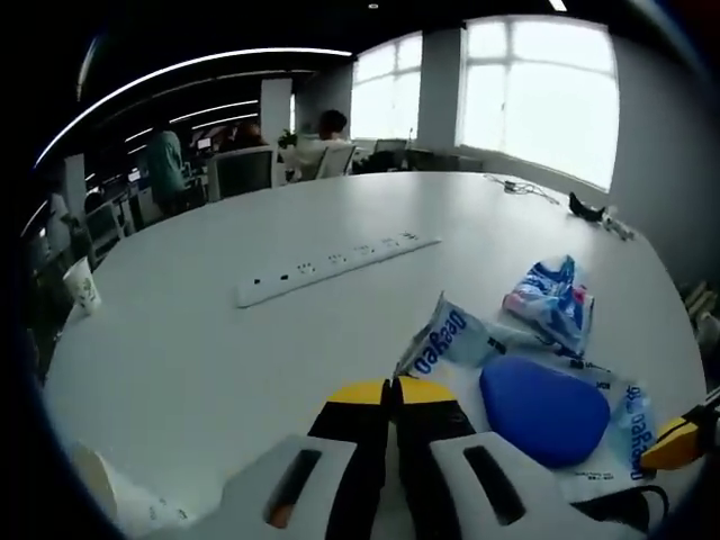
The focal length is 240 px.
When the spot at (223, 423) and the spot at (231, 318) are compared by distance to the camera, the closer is the spot at (223, 423).
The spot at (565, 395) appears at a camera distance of 11.7 cm.
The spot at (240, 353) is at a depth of 16.4 cm.
